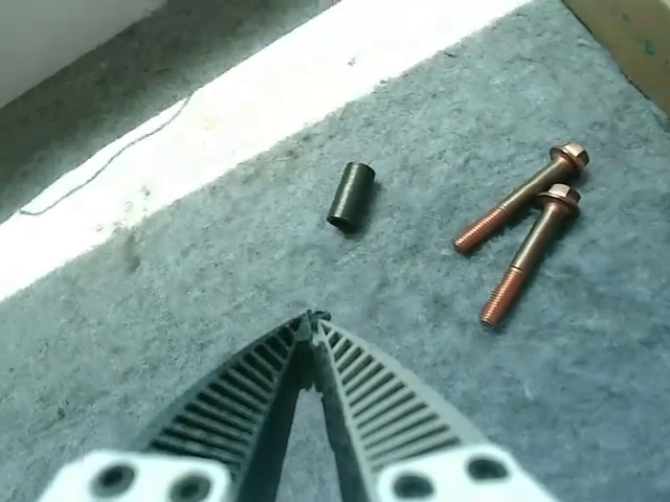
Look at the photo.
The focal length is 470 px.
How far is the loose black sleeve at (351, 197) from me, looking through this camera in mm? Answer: 252
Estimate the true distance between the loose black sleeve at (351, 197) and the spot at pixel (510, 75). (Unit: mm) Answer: 116
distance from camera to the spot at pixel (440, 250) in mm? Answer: 240
